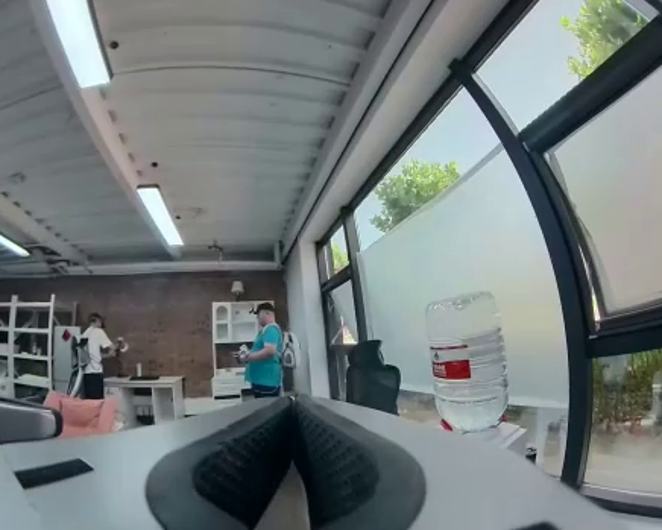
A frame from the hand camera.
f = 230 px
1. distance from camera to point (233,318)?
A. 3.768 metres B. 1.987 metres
A
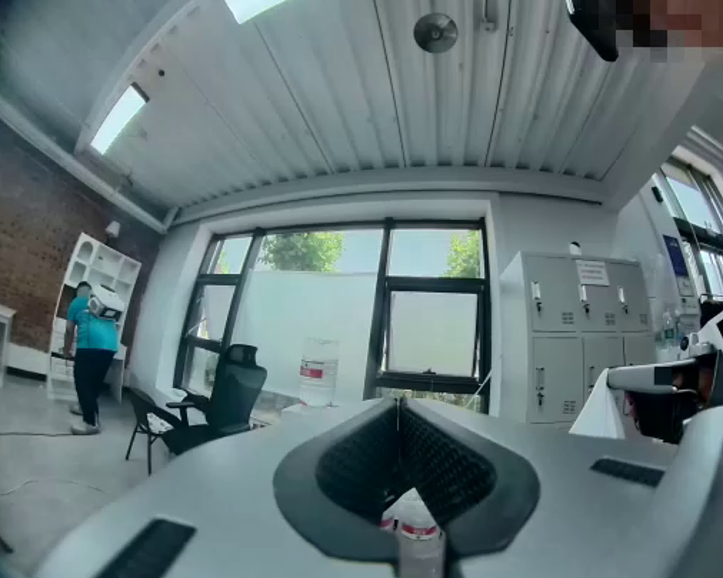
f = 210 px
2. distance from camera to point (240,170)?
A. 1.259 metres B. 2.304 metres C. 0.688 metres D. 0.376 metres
B
